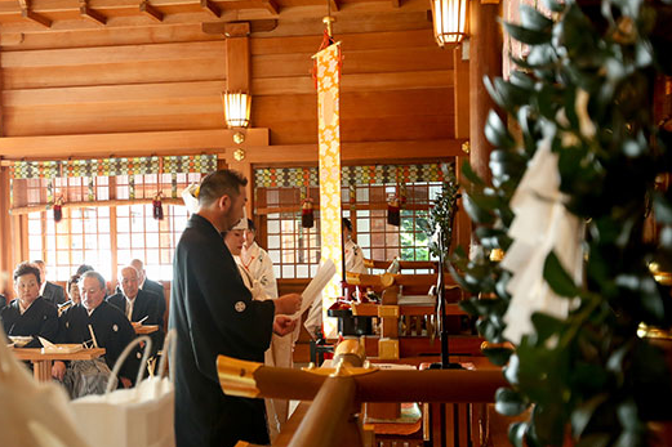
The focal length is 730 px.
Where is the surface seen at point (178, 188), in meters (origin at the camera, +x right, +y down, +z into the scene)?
(-2.12, -0.47, 9.69)

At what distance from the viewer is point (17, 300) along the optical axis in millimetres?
6410

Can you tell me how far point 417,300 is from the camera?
4.67m

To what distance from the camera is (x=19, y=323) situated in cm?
608

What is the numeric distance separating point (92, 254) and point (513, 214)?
382 inches

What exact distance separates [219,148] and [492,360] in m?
8.89

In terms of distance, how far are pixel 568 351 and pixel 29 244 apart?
403 inches

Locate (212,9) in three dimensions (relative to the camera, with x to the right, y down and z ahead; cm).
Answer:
(-157, -270, 919)

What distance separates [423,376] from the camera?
1582 mm

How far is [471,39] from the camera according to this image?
6741mm

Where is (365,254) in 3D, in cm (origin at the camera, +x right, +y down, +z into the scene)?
(38, 41, 959)

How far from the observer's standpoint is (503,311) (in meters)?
0.93

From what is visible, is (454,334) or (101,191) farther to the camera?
(101,191)

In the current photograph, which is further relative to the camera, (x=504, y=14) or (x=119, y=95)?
(x=119, y=95)

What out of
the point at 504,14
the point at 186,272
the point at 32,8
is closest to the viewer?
the point at 186,272

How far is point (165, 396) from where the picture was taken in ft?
3.13

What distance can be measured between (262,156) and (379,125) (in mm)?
1557

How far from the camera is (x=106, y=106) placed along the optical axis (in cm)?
976

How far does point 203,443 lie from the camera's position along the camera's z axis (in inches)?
113

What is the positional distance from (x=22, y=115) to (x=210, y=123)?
2652mm

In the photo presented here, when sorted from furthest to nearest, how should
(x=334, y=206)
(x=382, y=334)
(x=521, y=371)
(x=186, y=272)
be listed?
(x=334, y=206), (x=382, y=334), (x=186, y=272), (x=521, y=371)

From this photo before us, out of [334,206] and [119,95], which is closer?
[334,206]

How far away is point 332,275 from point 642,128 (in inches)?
95.5
